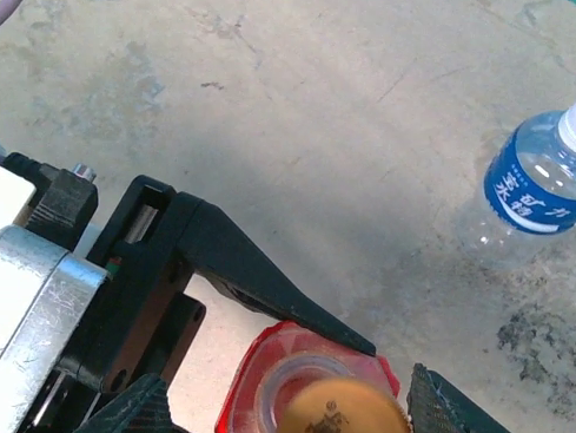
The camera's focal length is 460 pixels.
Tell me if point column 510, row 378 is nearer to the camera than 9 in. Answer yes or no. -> no
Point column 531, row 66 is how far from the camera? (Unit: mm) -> approximately 442 mm
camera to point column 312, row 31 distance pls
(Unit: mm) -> approximately 466 mm
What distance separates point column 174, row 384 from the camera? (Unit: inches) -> approximately 12.7 in
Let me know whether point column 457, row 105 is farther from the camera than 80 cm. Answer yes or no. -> no
